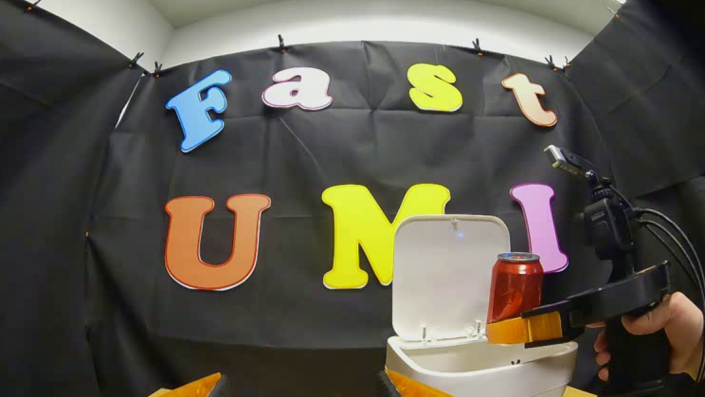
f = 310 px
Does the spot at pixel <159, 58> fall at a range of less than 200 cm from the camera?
yes

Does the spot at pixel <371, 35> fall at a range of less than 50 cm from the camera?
no

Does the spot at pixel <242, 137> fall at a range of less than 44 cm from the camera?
no

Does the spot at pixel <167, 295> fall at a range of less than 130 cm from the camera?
yes

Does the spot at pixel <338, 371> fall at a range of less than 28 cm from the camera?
no

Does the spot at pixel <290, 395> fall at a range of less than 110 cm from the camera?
yes

